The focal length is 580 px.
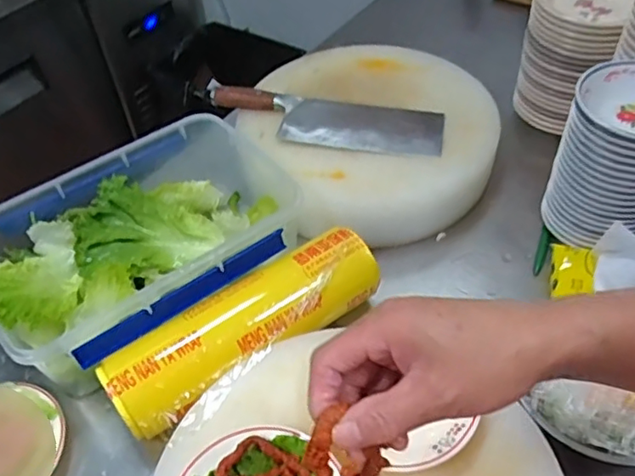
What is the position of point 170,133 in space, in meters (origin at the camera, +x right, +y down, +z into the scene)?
(-0.197, -0.139, 0.797)

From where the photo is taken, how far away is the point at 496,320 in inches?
10.83

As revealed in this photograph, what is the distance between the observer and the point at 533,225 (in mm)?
859

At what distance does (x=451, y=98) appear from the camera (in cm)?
89.7

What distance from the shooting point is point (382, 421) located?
0.895 ft

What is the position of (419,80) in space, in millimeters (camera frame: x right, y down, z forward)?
(169, -259, 978)

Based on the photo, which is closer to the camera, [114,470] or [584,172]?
[114,470]

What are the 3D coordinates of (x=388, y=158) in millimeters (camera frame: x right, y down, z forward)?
(99, -109, 818)

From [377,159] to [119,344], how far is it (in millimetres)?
416

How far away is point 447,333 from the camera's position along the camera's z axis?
0.272m

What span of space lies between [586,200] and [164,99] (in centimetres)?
136.4

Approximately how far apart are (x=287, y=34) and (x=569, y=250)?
74.72 inches

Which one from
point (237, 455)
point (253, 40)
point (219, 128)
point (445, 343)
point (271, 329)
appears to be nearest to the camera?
point (445, 343)

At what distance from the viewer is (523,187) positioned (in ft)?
3.014

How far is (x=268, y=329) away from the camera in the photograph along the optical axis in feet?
2.061

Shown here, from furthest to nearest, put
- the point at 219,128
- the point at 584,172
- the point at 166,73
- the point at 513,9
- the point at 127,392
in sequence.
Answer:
1. the point at 166,73
2. the point at 513,9
3. the point at 219,128
4. the point at 584,172
5. the point at 127,392

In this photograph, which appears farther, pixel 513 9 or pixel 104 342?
pixel 513 9

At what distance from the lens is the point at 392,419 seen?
0.272 metres

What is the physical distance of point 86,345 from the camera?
1.940ft

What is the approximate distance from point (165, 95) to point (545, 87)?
1.164 meters

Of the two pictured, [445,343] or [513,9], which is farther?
[513,9]

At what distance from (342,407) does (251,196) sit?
594mm

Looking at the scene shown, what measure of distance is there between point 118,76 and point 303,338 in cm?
122.9
